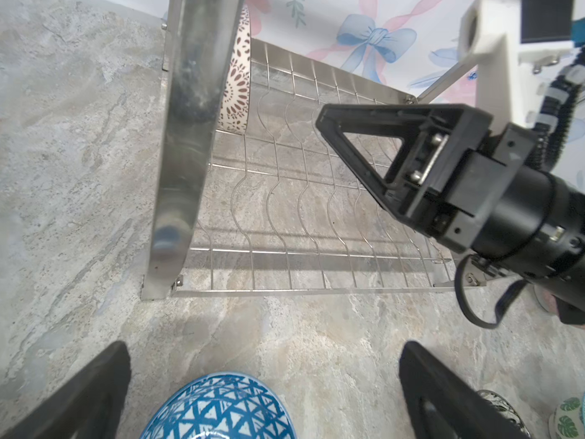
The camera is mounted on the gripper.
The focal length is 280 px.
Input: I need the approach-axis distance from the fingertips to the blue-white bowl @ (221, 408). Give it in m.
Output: Projected onto the approach axis, the distance from the fingertips to the blue-white bowl @ (221, 408) comes to 0.072 m.
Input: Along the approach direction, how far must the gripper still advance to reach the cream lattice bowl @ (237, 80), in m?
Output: Along the gripper's pointing direction, the cream lattice bowl @ (237, 80) lies ahead of the fingertips by 0.198 m.
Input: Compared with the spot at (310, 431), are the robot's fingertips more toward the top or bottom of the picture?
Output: The robot's fingertips are closer to the top edge than the spot at (310, 431).
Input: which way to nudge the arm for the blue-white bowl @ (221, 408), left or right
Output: Horizontally, the blue-white bowl @ (221, 408) is offset from the gripper to the left.
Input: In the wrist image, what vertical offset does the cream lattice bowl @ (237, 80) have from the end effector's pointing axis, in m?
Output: Seen from the wrist camera, the cream lattice bowl @ (237, 80) sits off the gripper axis vertically, at 0.061 m up.
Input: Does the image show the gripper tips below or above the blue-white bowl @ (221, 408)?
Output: In the image, the gripper tips are above the blue-white bowl @ (221, 408).
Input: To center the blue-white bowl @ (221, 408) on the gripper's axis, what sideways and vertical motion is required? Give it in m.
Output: Aligning the claw with the blue-white bowl @ (221, 408) in the tool frame takes 0.037 m left and 0.162 m down.
